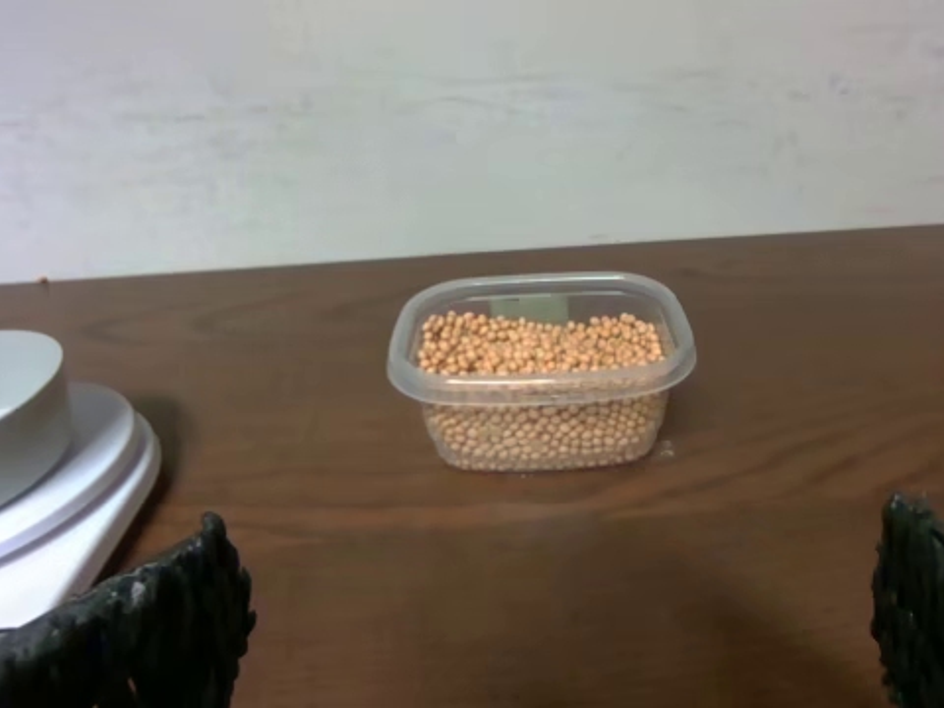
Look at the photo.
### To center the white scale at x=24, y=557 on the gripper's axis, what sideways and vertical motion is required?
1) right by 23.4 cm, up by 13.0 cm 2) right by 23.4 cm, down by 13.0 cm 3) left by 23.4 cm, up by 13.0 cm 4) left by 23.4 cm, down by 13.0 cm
4

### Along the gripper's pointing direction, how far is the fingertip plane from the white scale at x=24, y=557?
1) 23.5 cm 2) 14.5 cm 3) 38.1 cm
2

